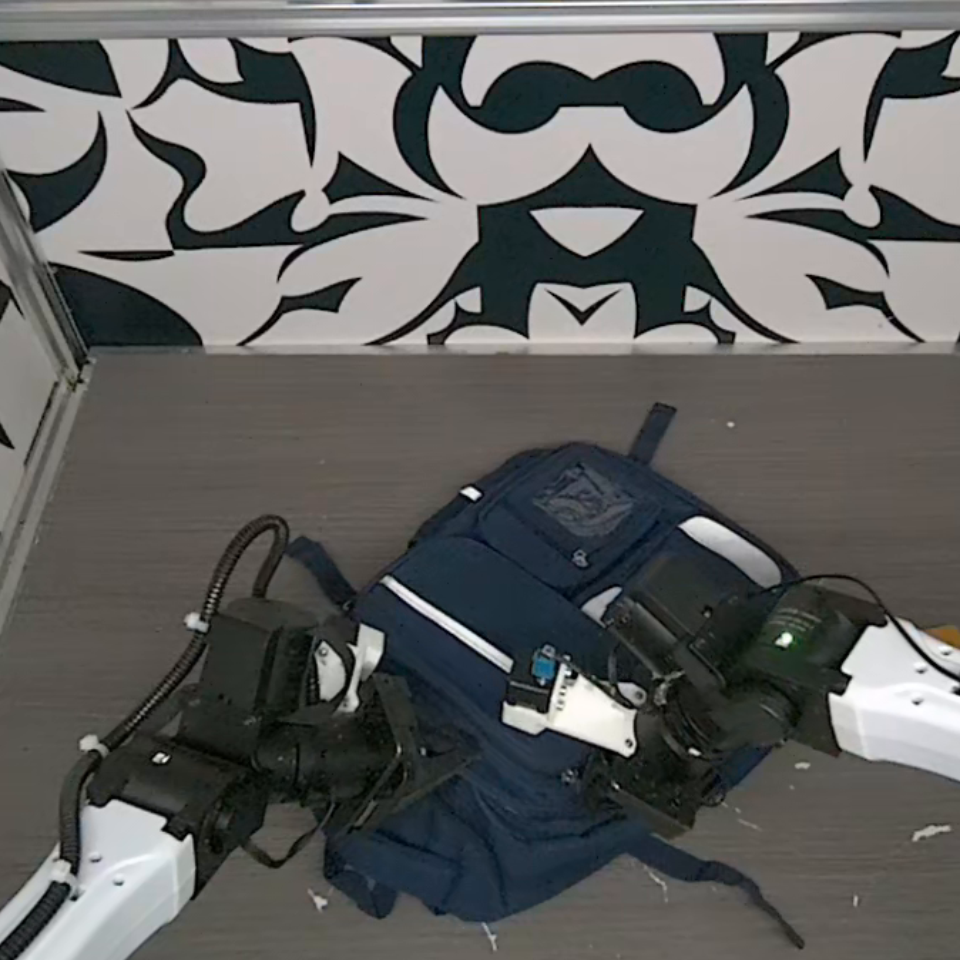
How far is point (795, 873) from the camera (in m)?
0.872
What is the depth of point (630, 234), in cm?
117.7
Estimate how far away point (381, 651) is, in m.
0.800
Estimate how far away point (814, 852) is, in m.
0.880
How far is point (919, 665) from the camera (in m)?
0.549
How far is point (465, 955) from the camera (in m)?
0.831
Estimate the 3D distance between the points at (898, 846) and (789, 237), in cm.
63.7
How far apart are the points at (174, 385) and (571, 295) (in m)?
0.474
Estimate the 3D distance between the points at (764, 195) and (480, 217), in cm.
30.3
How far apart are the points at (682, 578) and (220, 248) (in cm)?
75.8
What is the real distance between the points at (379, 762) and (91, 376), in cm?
73.7
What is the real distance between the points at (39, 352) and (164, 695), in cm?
74.8
